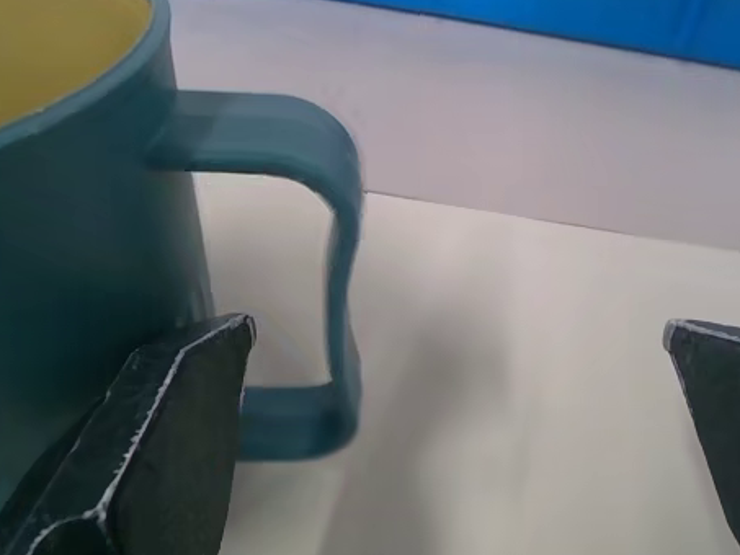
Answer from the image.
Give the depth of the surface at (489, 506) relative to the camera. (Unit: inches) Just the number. 4.8
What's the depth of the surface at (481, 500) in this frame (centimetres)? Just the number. 12.4
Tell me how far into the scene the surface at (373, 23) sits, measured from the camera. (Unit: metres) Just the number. 0.301
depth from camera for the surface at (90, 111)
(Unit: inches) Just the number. 2.8
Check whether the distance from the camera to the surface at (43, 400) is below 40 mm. No
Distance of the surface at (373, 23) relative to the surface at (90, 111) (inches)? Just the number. 10.0
